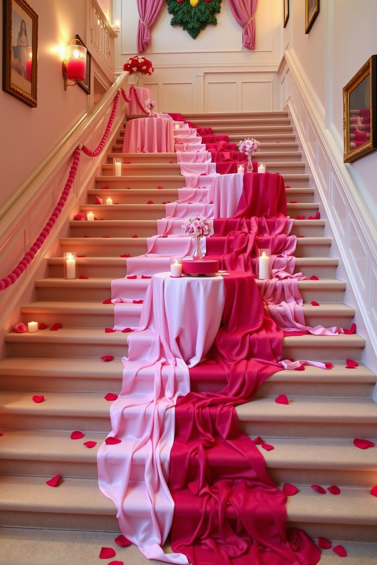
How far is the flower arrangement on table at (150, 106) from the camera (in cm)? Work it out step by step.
Opposite edges: (149, 98), (149, 116)
Real size ≈ 25.3 cm
Size in the image = 116 − 98 = 18 px
Focal length ≈ 440 px
Depth = focal length × real size / size in the image = 440 × 25.3 / 18 = 618.4 cm
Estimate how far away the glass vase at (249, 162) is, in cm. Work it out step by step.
Opposite edges: (249, 153), (249, 172)
Real size ≈ 20.0 cm
Size in the image = 172 − 153 = 19 px
Depth = focal length × real size / size in the image = 440 × 20.0 / 19 = 463.2 cm
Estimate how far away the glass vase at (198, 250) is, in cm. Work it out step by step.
Opposite edges: (195, 236), (198, 260)
Real size ≈ 17.1 cm
Size in the image = √((198 − 195)² + (260 − 236)²) = 24 px
Depth = focal length × real size / size in the image = 440 × 17.1 / 24 = 313.5 cm
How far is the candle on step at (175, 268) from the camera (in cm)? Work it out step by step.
Opposite edges: (176, 257), (176, 277)
Real size ≈ 13.2 cm
Size in the image = 277 − 257 = 20 px
Depth = focal length × real size / size in the image = 440 × 13.2 / 20 = 290.4 cm
